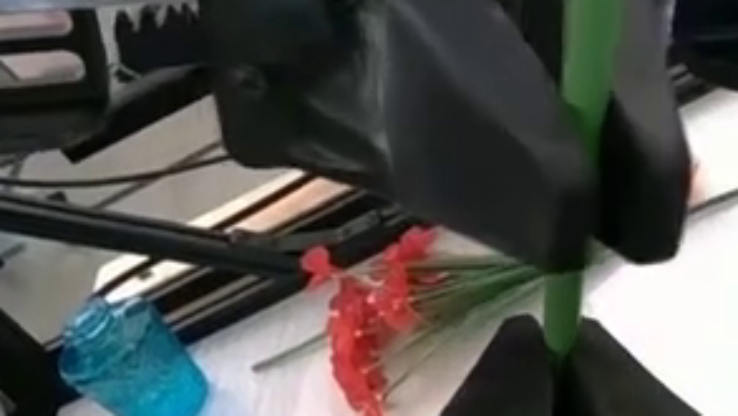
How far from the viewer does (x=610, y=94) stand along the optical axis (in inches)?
3.20

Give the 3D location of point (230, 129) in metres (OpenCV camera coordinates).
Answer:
(-0.022, -0.012, 0.134)

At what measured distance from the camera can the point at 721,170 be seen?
0.492 meters

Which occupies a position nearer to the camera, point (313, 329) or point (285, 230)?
point (313, 329)

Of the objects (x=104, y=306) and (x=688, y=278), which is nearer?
(x=688, y=278)

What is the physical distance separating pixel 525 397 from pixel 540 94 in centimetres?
3.0

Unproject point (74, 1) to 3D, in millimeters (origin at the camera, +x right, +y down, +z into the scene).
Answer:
(-45, -32, 133)

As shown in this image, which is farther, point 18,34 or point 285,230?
point 285,230

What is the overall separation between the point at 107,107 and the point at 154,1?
0.087 ft

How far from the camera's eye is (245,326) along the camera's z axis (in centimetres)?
61.8

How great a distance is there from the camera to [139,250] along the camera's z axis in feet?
1.919

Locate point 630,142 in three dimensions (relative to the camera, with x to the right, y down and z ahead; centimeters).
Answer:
(2.7, -0.7, 8.0)

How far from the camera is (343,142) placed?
0.121 metres

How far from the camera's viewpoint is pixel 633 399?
7.6 centimetres

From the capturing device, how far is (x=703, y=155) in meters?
0.509

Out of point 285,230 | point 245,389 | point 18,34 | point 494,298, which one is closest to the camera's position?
point 18,34

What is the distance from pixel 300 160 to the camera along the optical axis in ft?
0.437

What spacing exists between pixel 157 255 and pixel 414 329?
0.653 feet

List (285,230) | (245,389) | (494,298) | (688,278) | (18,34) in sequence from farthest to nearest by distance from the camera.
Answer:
1. (285,230)
2. (245,389)
3. (494,298)
4. (688,278)
5. (18,34)

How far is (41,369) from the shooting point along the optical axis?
644 millimetres

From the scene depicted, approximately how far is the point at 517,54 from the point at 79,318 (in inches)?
20.05

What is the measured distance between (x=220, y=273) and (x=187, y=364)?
0.089m

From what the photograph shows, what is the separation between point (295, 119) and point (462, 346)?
15.00 inches
